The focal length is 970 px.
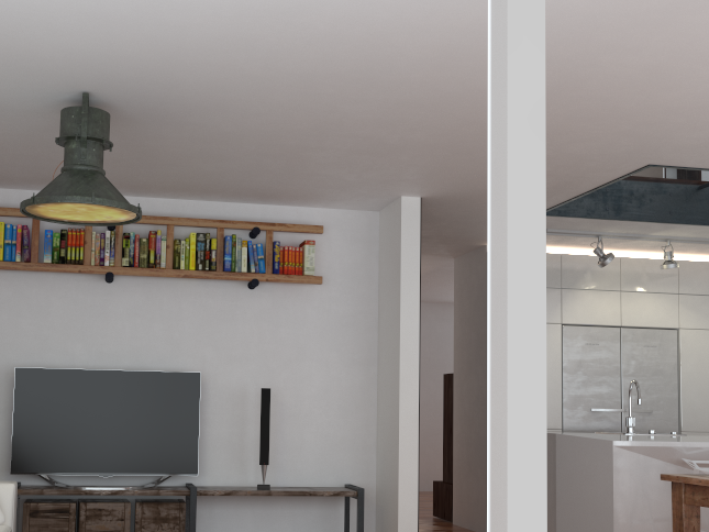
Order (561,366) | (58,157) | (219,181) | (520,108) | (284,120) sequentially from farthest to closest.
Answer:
(561,366), (219,181), (58,157), (284,120), (520,108)

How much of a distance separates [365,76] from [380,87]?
164 millimetres

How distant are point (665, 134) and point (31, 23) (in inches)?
128

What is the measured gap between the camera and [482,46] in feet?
13.3

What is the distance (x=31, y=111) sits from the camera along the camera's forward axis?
489 centimetres

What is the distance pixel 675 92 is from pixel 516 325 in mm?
2952

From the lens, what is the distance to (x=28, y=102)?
475cm

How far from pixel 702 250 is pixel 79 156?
6.10 meters

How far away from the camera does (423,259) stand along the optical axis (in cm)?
954

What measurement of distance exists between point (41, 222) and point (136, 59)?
2819 mm

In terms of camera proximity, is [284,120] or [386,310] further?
[386,310]

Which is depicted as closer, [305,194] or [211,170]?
[211,170]

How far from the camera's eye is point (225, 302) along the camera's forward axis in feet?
22.6

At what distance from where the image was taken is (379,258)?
7209 mm

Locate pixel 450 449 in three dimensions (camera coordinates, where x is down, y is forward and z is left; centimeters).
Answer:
(176, 939, -92)

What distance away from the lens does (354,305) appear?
714 cm

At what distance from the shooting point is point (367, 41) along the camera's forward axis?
3981 millimetres

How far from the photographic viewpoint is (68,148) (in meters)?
4.59

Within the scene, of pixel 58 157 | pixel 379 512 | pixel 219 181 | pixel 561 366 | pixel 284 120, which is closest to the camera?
pixel 284 120

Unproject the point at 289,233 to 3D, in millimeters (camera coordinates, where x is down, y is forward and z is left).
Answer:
(-234, 7085, 473)

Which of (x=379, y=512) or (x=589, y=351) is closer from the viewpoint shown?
(x=379, y=512)

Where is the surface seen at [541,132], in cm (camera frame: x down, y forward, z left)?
(-28, 212, -39)

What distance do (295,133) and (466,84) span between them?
3.75 feet
